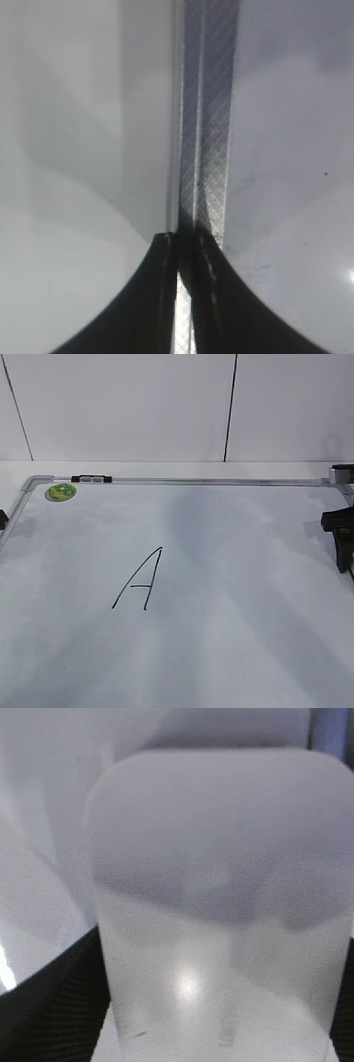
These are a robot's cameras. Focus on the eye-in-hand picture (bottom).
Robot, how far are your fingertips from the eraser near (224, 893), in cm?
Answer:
My estimate: 4.2 cm.
